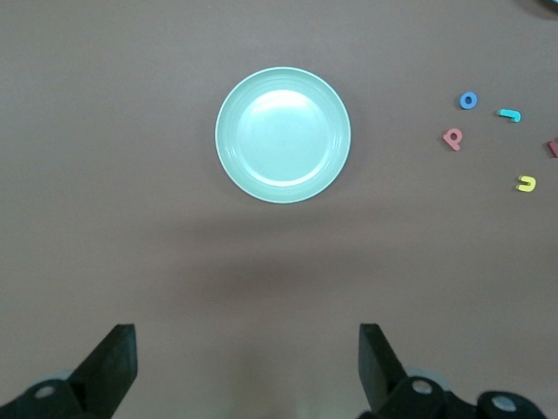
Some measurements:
In the left-right direction, the green plate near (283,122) is displaced from the claw by 26 mm to the right.
In the wrist view, the vertical jog that puts the tool tip in line with the green plate is 127 mm up.
The distance between the lens and the green plate is 566 mm.
